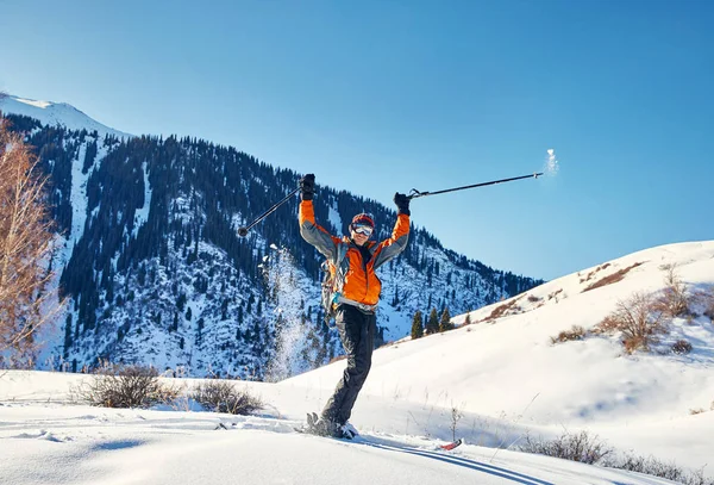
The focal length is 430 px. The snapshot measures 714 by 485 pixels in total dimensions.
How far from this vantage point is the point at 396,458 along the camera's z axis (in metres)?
3.13

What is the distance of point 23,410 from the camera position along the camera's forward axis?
468 cm

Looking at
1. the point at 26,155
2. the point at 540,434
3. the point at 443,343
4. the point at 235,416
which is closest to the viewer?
the point at 235,416

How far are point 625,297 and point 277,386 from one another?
52.7 feet

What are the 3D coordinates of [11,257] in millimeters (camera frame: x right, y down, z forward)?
(-6485, 290, 8094)

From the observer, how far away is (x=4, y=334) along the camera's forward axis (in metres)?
10.3

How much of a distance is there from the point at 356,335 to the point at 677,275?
798 inches

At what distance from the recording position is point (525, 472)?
3.76 meters

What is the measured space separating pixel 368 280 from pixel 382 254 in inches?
20.4

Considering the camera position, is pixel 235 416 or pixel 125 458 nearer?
pixel 125 458

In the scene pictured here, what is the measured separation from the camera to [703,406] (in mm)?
12922

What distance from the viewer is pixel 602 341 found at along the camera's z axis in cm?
1703

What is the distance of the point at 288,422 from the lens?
5.14 m

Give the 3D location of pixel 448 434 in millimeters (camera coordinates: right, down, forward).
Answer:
(1723, 3626, 8164)

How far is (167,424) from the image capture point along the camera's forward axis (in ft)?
13.8

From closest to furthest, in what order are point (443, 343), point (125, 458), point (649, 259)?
point (125, 458), point (443, 343), point (649, 259)

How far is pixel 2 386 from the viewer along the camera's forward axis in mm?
10008

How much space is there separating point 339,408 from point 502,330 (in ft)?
62.8

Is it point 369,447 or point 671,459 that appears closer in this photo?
point 369,447

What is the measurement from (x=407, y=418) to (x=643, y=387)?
10647mm

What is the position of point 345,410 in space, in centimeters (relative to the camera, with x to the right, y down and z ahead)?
(-12, 180, 463)

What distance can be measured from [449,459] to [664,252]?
35.5 m

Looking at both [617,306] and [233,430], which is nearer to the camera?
[233,430]
